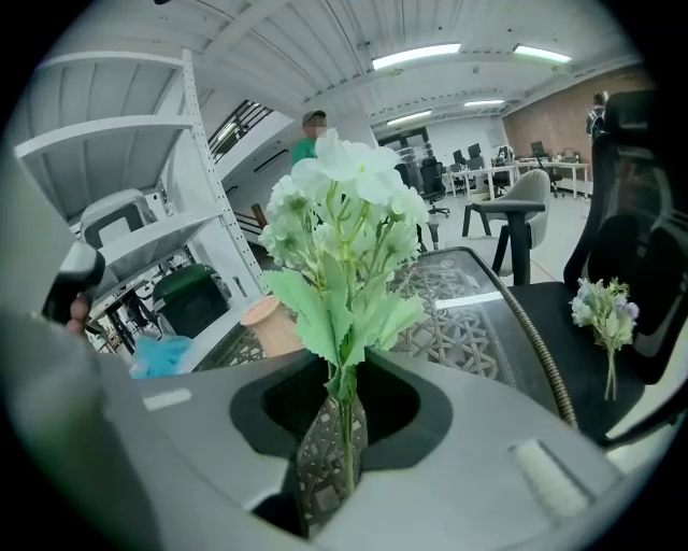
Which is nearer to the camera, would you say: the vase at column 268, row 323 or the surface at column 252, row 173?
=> The nearer one is the vase at column 268, row 323.
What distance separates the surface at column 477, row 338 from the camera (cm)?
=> Approximately 17.1 cm.
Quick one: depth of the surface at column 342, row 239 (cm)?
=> The surface at column 342, row 239 sits about 9.3 cm away.
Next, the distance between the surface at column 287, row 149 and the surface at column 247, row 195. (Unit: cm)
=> Estimated: 176.4 cm.
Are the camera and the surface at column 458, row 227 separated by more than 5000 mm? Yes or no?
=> No.
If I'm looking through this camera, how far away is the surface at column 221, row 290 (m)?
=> The depth is 0.612 m.
